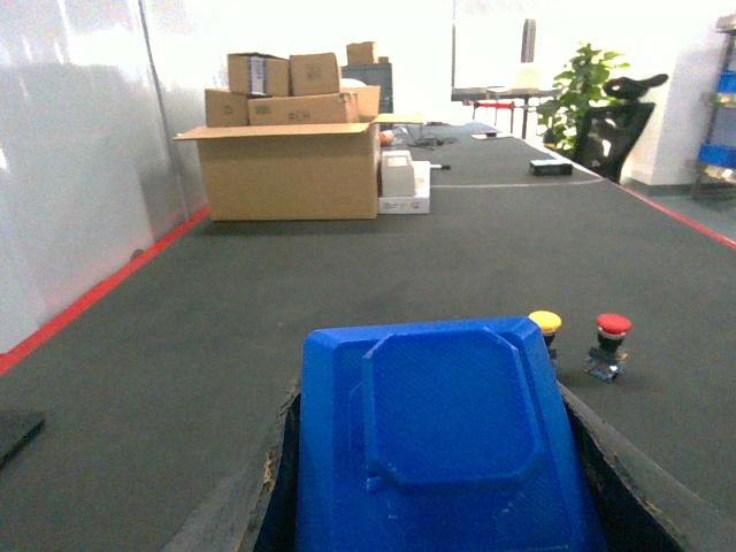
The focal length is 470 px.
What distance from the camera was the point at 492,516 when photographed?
0.068 meters

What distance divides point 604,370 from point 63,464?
2.024 feet

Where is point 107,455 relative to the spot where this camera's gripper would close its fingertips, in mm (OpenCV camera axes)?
(-298, 158, 394)

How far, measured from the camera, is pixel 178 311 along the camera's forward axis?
0.803m

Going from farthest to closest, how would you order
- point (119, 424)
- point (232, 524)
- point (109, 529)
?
point (119, 424), point (109, 529), point (232, 524)

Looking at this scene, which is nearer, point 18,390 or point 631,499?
point 631,499

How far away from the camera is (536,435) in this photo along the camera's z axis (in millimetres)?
70

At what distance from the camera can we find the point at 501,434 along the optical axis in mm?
71

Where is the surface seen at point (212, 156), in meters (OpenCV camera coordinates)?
(-0.424, -0.333, 1.182)

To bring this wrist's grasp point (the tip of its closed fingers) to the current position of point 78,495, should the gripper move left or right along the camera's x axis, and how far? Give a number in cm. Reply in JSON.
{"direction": "left", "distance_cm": 30.1}

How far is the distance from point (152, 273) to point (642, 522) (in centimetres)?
103.6

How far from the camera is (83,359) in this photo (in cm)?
67.5

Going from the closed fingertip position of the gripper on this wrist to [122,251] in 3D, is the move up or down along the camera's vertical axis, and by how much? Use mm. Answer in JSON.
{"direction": "up", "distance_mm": 102}

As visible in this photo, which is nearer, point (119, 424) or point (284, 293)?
point (119, 424)

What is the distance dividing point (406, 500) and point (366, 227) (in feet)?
3.711

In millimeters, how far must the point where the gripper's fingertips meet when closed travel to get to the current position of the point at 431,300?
703

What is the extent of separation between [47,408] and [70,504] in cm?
18.3

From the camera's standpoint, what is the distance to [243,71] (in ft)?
3.726

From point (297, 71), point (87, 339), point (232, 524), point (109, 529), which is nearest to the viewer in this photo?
point (232, 524)

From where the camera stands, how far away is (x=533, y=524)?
0.067 metres

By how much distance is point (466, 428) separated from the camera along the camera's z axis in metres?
0.072

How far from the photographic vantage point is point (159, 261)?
1.027 m

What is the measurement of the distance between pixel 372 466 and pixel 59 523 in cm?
49.6

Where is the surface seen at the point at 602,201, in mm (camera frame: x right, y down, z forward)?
(635, -244, 1318)

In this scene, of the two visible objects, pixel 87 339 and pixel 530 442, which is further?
pixel 87 339

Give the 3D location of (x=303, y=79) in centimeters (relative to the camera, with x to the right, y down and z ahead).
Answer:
(-19.2, -52.8, 117.6)

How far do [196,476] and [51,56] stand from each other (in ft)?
2.701
